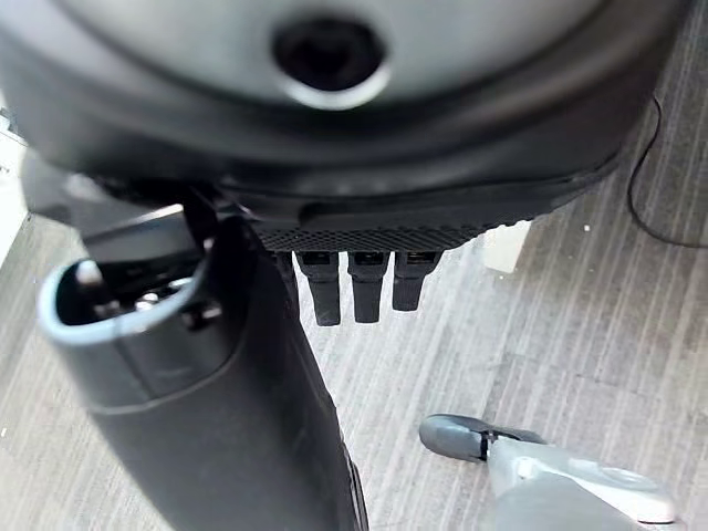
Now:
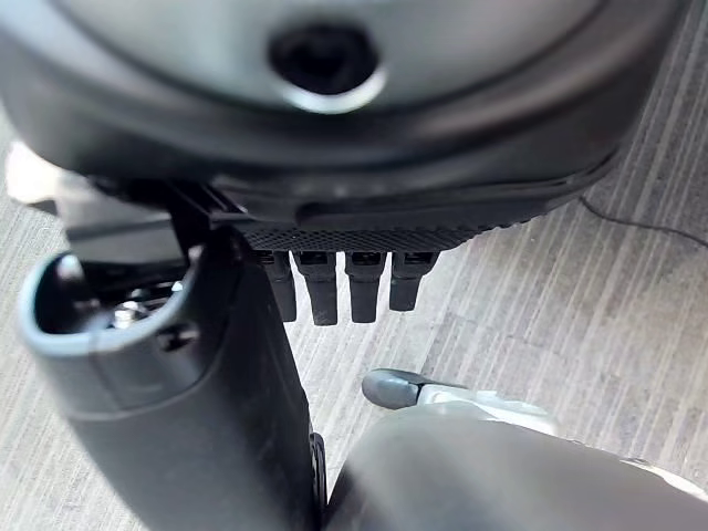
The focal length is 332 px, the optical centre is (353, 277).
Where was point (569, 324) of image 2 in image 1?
[644, 360]
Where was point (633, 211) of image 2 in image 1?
[700, 234]
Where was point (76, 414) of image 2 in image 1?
on the gripper
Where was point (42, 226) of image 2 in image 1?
hidden
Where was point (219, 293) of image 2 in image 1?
on the gripper
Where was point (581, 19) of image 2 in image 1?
on the gripper
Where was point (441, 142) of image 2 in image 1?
on the gripper
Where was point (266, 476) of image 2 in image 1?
on the gripper
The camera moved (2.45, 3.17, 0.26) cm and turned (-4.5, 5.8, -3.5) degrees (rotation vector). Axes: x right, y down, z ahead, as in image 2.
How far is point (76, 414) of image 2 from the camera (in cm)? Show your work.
Same point in image 1: it moves with the camera, so can't triangulate
Depth ≈ 4.7 cm
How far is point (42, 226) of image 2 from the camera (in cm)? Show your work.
Same point in image 1: hidden, so can't triangulate
Depth ≈ 67.8 cm
